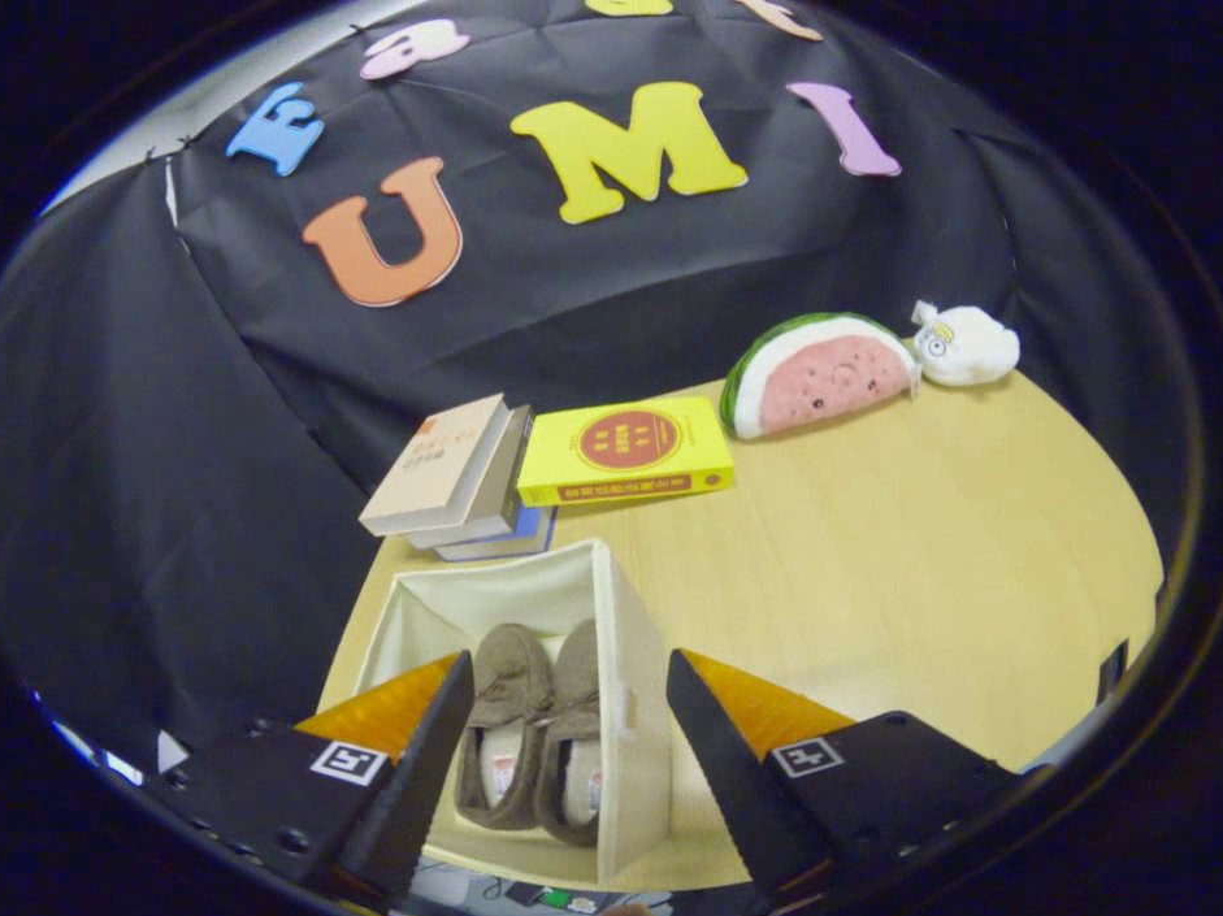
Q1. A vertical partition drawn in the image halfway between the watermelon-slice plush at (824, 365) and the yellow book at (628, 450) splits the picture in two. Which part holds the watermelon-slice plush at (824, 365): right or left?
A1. Right.

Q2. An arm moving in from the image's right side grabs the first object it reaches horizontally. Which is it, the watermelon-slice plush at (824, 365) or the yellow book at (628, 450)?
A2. The watermelon-slice plush.

